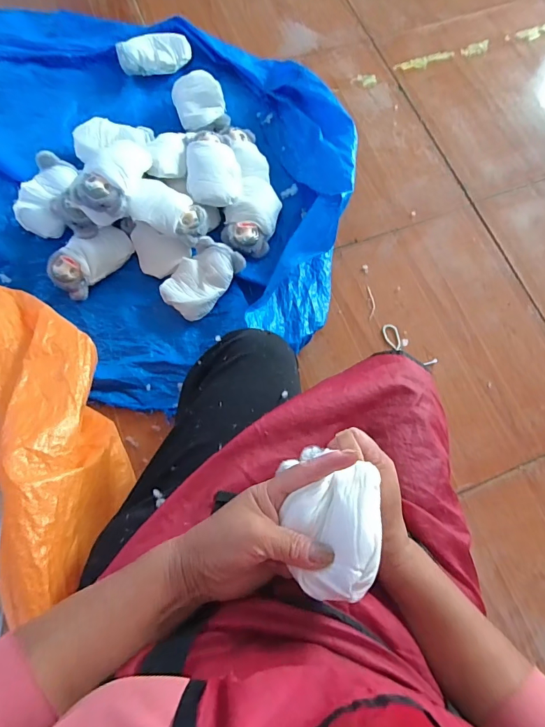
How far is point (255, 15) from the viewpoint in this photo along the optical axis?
1137 mm

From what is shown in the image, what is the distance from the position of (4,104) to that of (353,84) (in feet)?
2.968

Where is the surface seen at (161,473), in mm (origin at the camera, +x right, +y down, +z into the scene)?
(-126, 124, 453)

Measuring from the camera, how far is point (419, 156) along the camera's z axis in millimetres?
1031

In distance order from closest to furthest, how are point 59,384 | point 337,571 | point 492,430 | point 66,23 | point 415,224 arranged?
point 337,571
point 59,384
point 492,430
point 415,224
point 66,23

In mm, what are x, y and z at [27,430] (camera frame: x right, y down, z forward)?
(-300, 83, 492)

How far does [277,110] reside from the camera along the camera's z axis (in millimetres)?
1026

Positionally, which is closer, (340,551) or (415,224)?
(340,551)

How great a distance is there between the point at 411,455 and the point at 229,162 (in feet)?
2.458

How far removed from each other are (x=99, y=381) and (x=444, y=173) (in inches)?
38.04

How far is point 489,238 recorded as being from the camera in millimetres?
968

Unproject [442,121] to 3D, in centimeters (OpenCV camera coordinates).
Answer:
(45.1, -64.0, 106.3)

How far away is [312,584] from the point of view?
293 millimetres

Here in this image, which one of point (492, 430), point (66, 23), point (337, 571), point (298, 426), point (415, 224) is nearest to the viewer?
point (337, 571)

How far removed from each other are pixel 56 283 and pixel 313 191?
61.5 centimetres

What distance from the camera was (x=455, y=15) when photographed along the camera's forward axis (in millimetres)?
1148

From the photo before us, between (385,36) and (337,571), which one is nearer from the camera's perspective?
(337,571)

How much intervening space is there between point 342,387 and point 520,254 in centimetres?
72.6

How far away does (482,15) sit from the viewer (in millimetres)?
1146

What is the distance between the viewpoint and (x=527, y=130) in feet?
3.439

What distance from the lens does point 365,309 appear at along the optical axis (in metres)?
0.909

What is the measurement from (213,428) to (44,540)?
0.212 metres

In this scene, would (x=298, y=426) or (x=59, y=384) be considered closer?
(x=298, y=426)
